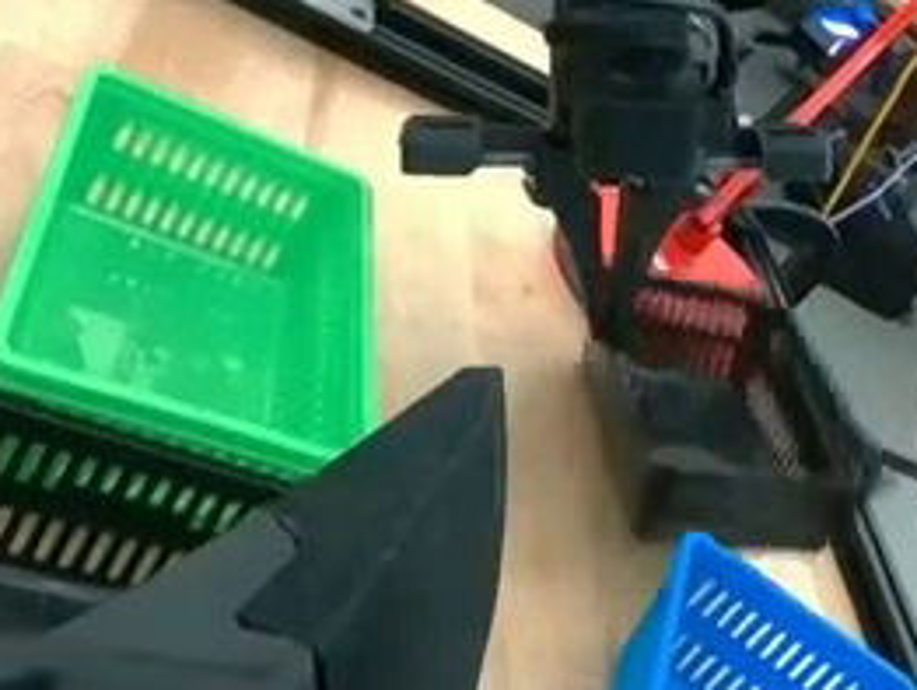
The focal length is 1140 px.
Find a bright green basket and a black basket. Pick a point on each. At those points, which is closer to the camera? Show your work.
Bright green basket: pixel (187, 309), depth: about 42.0 cm
Black basket: pixel (715, 404), depth: about 56.2 cm
Compare the depths: 42.0 < 56.2
Closer to the camera: bright green basket
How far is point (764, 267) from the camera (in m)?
0.713
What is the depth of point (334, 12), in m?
0.629
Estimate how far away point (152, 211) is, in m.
0.427
